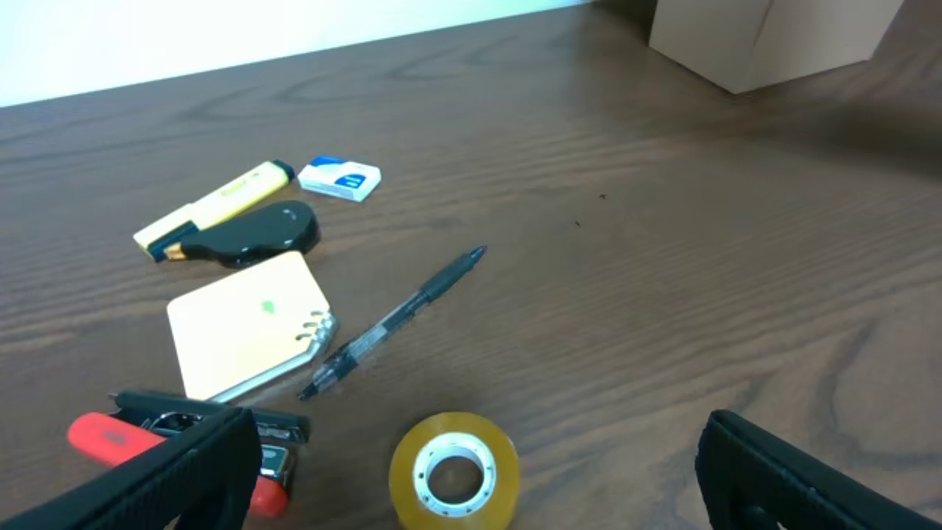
Q: Left/right offset of the tape roll @ (454, 471) with respect to the end effector? Use a full sentence.
A: The sideways correction needed to align the end effector with the tape roll @ (454, 471) is 9 mm left.
Q: How far forward along the gripper's pointing direction does the tape roll @ (454, 471) sit relative to the gripper's fingertips? Use a full sentence.
A: In the gripper's forward direction, the gap from the tips to the tape roll @ (454, 471) measures 83 mm.
Q: wrist view, how much up or down to line the jaws with the tape roll @ (454, 471)? Use a full sentence.
A: In the gripper's frame, the tape roll @ (454, 471) sits relative to its pointing line, up or down, at 108 mm down.
